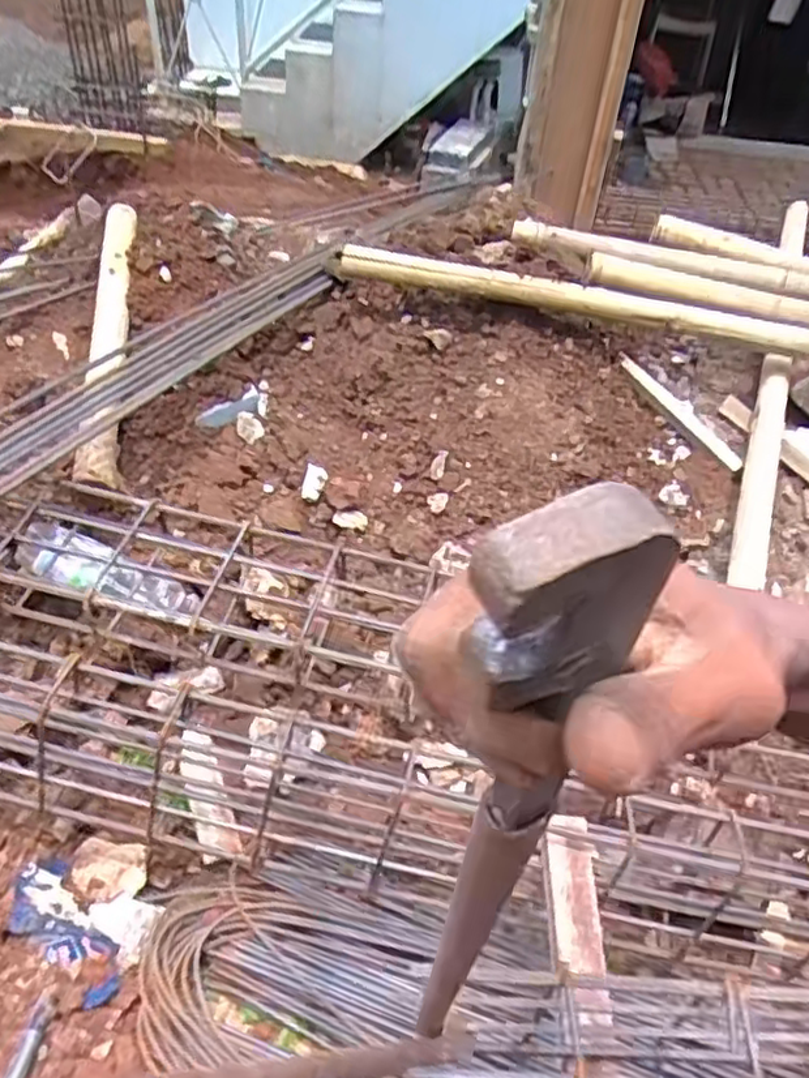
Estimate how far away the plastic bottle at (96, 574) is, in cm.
138.7
